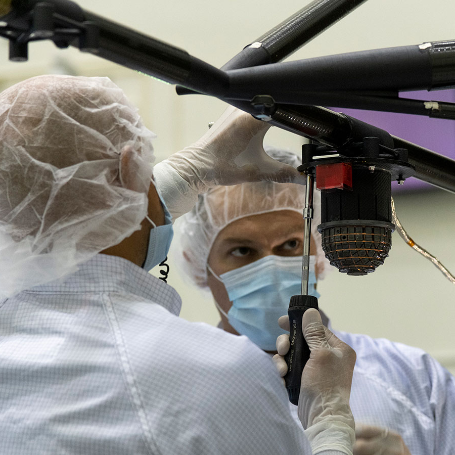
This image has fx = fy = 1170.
For the blue face mask near (263, 296) and the white nitrile glove near (220, 161), whose distance to the camera is larger? Tell me briefly.
=> The blue face mask sits farther back.
